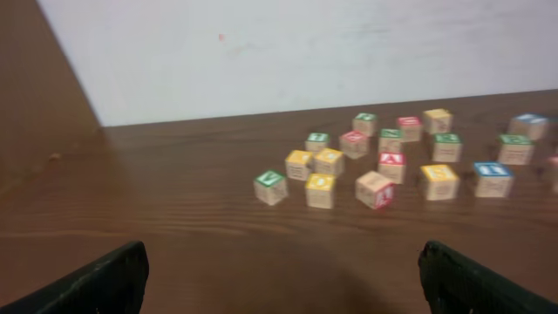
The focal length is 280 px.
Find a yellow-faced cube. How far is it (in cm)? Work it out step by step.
Position in the image: (320, 183)
Endpoints: (320, 174), (320, 208)
Size in pixels = 208 - 174 = 34 px
Physical size ~ 4.2 cm
Distance = focal length * physical size / size in pixels = 280 * 4.2 / 34 = 34.6 cm
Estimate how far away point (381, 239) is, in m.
0.298
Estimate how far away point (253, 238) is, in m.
0.322
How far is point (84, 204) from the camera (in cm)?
42.3
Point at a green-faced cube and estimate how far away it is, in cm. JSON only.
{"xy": [446, 152], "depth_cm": 38.5}
